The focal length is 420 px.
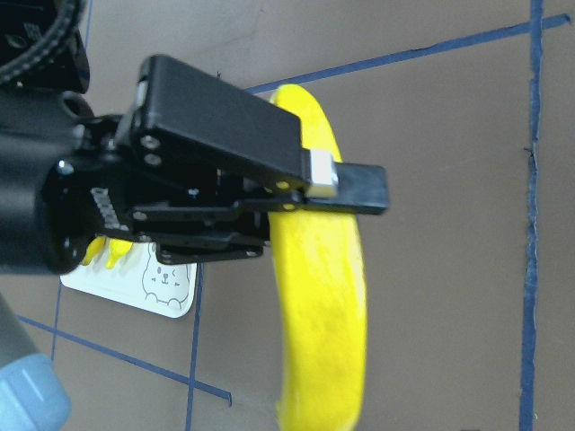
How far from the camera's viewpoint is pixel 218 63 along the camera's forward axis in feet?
1.973

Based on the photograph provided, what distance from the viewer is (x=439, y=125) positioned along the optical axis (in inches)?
15.76

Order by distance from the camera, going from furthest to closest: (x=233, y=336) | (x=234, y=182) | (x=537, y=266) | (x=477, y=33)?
1. (x=233, y=336)
2. (x=477, y=33)
3. (x=537, y=266)
4. (x=234, y=182)

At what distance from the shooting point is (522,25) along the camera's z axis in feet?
1.198

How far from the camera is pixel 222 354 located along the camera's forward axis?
1.772 feet

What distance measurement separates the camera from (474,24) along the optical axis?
39.0cm

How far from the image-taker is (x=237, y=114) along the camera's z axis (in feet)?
0.485

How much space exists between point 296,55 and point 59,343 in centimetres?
68.8

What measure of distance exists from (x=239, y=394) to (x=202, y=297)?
0.136m

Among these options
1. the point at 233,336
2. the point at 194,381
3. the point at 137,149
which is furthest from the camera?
the point at 194,381

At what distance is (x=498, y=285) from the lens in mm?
356

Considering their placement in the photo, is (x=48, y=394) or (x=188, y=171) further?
(x=48, y=394)

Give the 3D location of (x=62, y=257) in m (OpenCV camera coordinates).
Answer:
(-0.088, 0.017, 0.162)

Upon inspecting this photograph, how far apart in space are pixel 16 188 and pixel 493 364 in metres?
0.366

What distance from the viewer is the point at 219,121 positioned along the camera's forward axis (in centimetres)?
14.2

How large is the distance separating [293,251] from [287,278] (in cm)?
1.2

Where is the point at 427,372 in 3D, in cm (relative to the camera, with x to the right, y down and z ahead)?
(12.8, 14.6, 38.4)

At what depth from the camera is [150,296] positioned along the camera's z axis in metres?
0.638

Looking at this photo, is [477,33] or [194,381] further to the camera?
[194,381]

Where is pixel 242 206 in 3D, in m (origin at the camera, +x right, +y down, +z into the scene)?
(-0.019, -0.003, 0.167)

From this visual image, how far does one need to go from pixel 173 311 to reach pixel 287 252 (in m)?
0.472

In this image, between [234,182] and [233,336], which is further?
[233,336]

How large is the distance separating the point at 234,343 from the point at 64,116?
42.1cm
